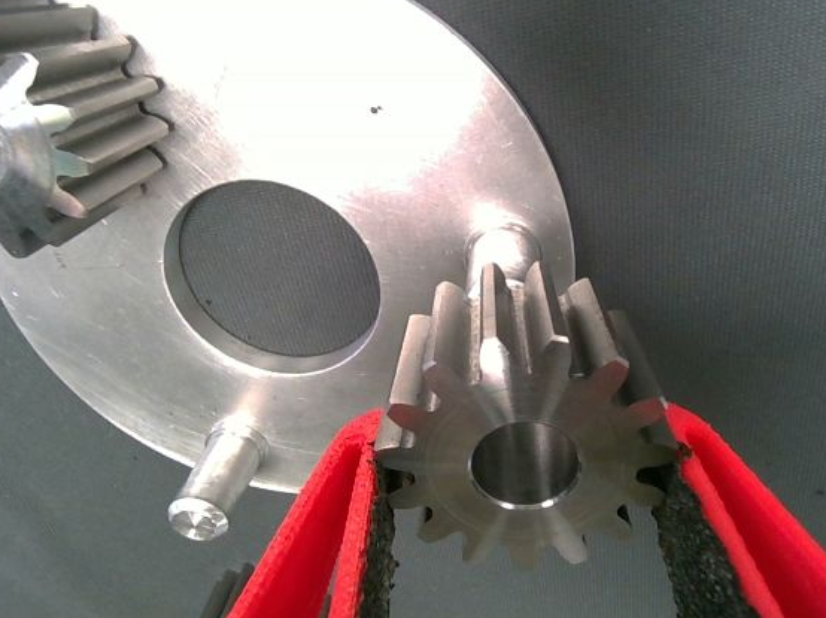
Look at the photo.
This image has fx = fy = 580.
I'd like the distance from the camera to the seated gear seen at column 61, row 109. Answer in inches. 3 inches
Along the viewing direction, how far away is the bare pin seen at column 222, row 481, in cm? 14 centimeters
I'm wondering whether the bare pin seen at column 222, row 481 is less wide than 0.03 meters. yes
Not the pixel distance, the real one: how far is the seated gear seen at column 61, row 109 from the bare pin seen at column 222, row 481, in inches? 4 inches
